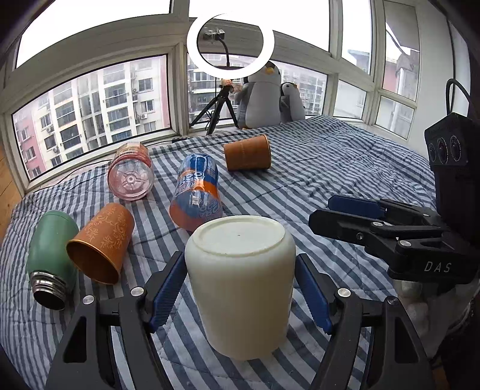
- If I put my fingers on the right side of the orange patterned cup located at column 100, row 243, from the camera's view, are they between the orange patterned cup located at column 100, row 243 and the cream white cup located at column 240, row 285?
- yes
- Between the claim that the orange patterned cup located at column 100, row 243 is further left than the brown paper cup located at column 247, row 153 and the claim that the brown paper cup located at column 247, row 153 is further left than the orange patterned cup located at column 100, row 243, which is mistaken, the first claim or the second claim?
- the second claim
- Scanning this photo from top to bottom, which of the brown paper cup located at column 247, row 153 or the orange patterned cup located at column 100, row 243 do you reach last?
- the orange patterned cup
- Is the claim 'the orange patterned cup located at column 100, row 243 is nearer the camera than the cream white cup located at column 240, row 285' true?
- no
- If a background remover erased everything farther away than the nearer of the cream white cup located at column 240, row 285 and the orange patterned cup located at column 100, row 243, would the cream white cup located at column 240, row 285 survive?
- yes
